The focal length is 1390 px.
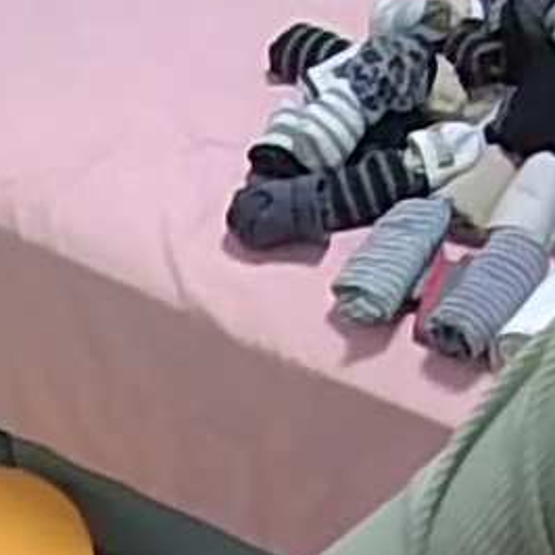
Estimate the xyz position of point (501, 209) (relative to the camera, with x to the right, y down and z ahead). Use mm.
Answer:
(195, -59, 1222)

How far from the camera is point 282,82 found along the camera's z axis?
4.624 ft

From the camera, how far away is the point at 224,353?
121.5 centimetres

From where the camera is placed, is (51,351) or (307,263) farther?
(51,351)

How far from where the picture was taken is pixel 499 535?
0.316m

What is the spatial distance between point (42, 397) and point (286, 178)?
0.379 metres

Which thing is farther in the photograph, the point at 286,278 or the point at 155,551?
the point at 155,551

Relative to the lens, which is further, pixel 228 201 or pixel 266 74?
pixel 266 74

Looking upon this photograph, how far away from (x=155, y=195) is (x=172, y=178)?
2.3 cm

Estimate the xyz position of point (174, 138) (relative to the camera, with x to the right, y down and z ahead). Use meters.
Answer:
(-0.105, -0.141, 1.406)

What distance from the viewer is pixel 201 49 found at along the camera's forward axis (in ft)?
4.914

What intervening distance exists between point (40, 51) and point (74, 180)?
27.0cm

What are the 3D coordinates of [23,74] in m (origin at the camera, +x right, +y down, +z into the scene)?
(-0.273, -0.219, 1.472)

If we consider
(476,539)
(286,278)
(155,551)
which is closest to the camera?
(476,539)

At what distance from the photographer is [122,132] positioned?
55.28 inches

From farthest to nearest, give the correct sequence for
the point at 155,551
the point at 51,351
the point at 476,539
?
the point at 155,551 → the point at 51,351 → the point at 476,539

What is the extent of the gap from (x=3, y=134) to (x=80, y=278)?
23.6cm

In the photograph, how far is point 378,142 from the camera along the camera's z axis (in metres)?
1.255

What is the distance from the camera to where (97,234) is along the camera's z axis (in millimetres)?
1263

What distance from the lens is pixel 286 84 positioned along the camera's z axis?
55.37 inches

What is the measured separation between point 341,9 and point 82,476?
2.081ft

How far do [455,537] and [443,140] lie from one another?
94.4cm

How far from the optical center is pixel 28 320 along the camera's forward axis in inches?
53.12
